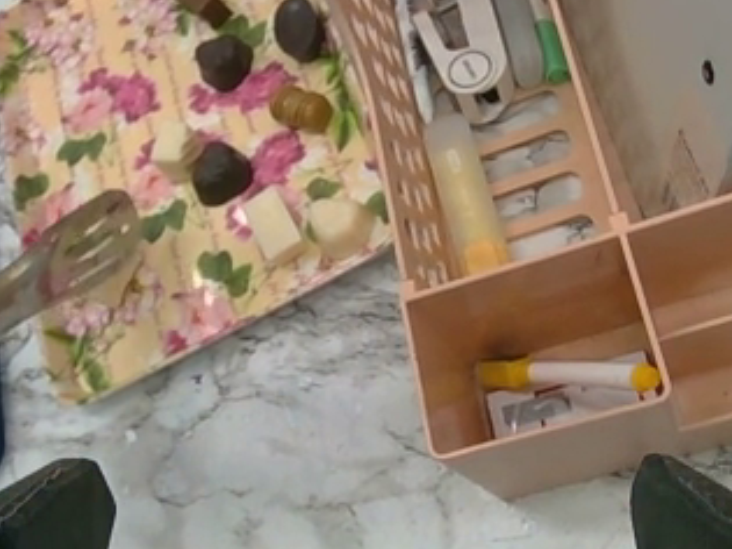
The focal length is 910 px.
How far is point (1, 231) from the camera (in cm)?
54.9
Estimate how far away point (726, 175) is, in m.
0.30
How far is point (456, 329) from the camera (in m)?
0.36
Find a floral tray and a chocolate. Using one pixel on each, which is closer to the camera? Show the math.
Floral tray: at (94, 52), depth ~ 56.2 cm
Chocolate: at (221, 56), depth ~ 49.8 cm
Comparison: 49.8 < 56.2
Closer to the camera: chocolate
